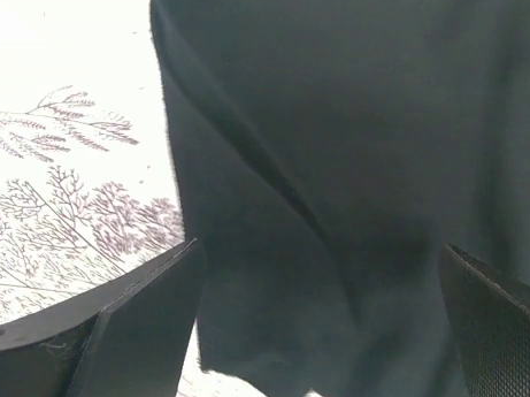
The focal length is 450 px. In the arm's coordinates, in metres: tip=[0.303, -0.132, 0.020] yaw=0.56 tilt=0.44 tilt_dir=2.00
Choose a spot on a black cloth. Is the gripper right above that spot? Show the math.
Black cloth: at (393, 89)
Spot straight below the gripper: (316, 237)
Error right in the image ≈ 0.024 m
Error up in the image ≈ 0.052 m
Image right, in the arm's axes = (cos(yaw), sin(yaw)) = (cos(0.56), sin(0.56)) = (0.847, 0.531)
Image up, in the arm's axes = (-sin(yaw), cos(yaw)) = (-0.531, 0.847)
Move = error right * image right + error up * image up = 0.024 * (0.847, 0.531) + 0.052 * (-0.531, 0.847) = (-0.007, 0.057) m
Goal = tip + move = (0.303, -0.132) + (-0.007, 0.057) = (0.296, -0.075) m
Length of the move = sqrt((-0.007)^2 + 0.057^2) = 0.057 m
Lined up (within 0.02 m)? 0.057 >= 0.02, so no
